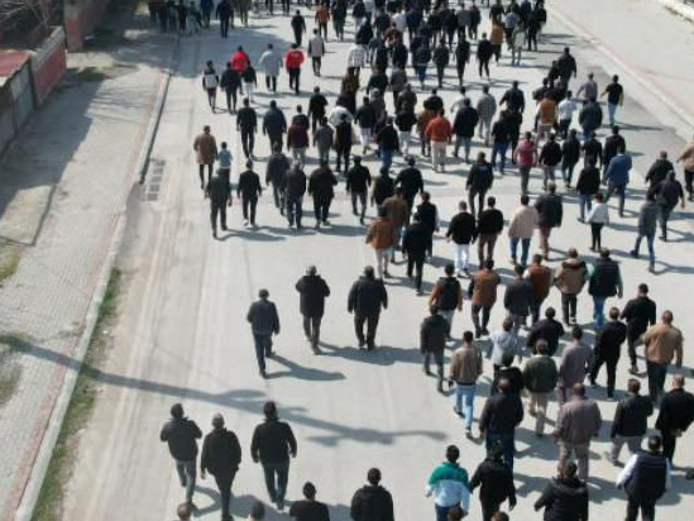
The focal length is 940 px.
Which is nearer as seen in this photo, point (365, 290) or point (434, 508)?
point (434, 508)

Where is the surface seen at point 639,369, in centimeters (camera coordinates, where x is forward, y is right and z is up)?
(1179, 355, -132)

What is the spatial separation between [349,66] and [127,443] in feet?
36.7

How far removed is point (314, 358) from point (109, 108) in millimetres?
11810

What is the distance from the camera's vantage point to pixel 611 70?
24321 millimetres

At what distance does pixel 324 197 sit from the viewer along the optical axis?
14.8m

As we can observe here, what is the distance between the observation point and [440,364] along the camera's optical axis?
11.5 metres

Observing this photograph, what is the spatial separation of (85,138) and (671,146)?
12181 millimetres

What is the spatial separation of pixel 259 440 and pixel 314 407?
2.11 m

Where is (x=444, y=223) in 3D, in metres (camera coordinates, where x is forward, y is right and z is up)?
(15.63, 1.59, 0.62)

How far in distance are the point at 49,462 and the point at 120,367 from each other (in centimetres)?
194

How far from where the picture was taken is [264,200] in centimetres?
1650

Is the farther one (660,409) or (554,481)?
(660,409)

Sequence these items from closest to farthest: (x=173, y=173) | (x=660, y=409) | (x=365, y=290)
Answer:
(x=660, y=409)
(x=365, y=290)
(x=173, y=173)

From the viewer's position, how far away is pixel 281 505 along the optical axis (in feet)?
31.4

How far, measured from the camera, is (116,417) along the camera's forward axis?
36.3 feet

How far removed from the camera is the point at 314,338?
40.1 feet

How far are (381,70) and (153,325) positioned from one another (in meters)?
9.29

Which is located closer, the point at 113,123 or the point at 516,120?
the point at 516,120

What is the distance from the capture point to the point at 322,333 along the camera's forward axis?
12.7 meters

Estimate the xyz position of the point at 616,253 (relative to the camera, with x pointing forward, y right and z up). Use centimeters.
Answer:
(1474, 413, 12)

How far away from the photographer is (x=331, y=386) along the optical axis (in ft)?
37.8

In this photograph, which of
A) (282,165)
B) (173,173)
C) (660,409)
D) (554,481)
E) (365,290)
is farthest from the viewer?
(173,173)
